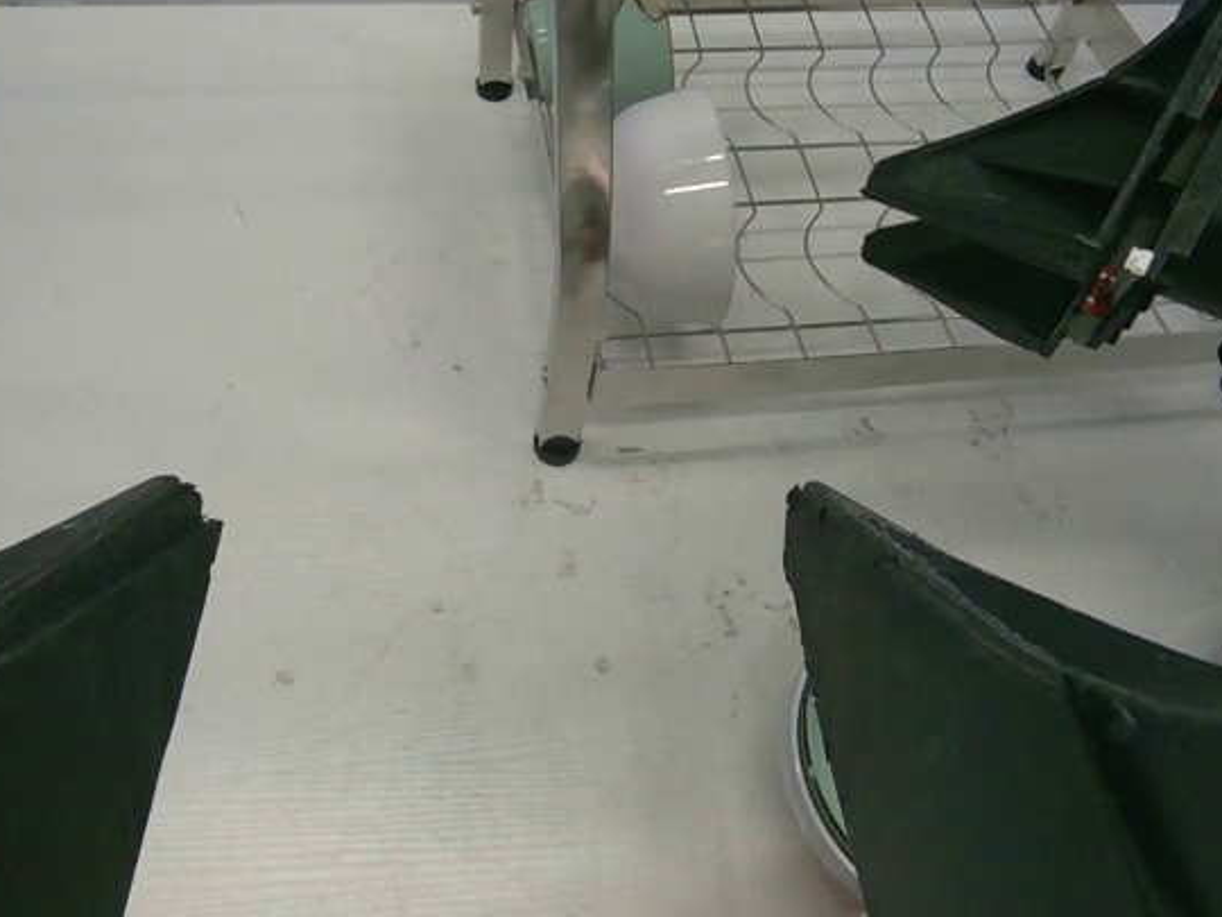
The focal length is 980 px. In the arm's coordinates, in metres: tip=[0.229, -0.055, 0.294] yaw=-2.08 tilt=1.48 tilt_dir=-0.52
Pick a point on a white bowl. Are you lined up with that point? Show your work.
White bowl: at (673, 204)
Going straight down, the gripper lands at: (460, 833)
Offset right in the picture ≈ 0.077 m
Offset up in the picture ≈ 0.224 m
Picture right, in the arm's axes = (cos(yaw), sin(yaw)) = (cos(-2.08), sin(-2.08)) = (-0.487, -0.873)
Picture up, in the arm's axes = (-sin(yaw), cos(yaw)) = (0.873, -0.487)
Move = offset right * picture right + offset up * picture up = 0.077 * (-0.487, -0.873) + 0.224 * (0.873, -0.487) = (0.158, -0.176) m
Goal = tip + move = (0.229, -0.055) + (0.158, -0.176) = (0.387, -0.231) m
Distance to move = sqrt(0.158^2 + (-0.176)^2) = 0.237 m
Lined up (within 0.02 m)? 0.237 >= 0.02, so no
